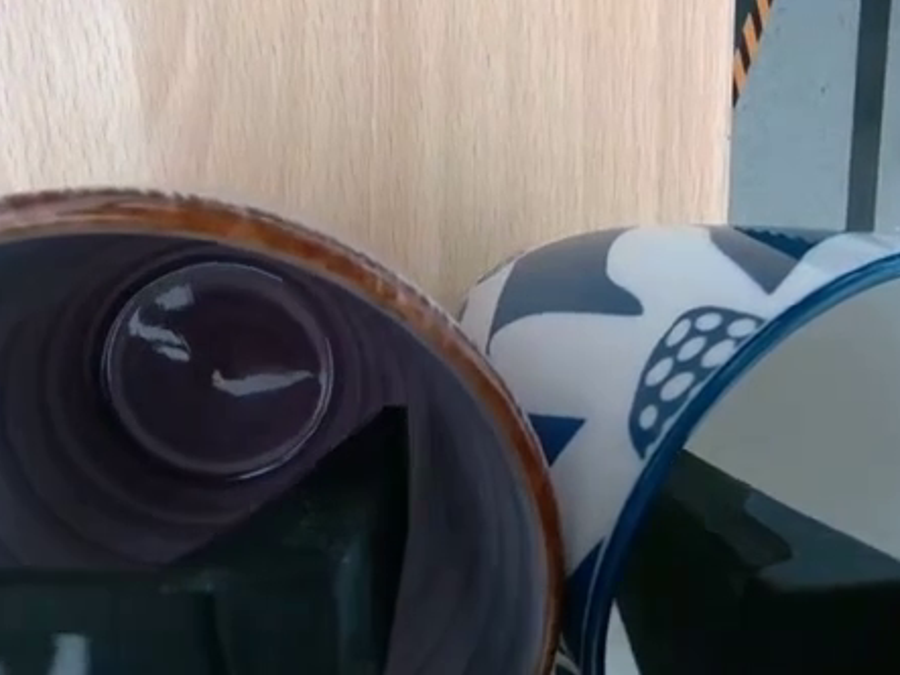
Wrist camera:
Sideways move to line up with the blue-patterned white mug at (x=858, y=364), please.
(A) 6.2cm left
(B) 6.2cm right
(B)
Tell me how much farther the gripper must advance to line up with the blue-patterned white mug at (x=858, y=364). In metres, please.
0.008m
